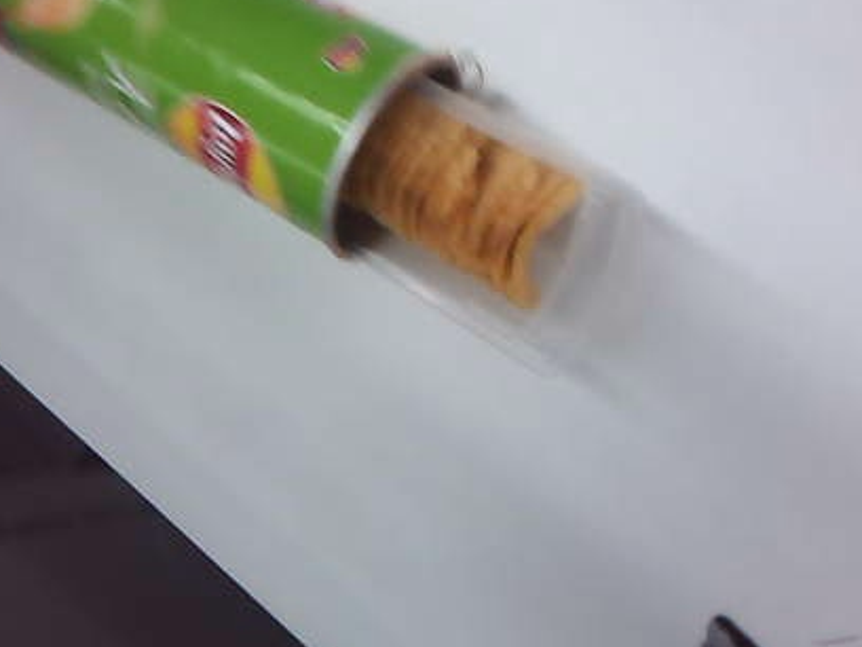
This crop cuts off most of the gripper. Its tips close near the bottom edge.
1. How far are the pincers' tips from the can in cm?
21.0 cm
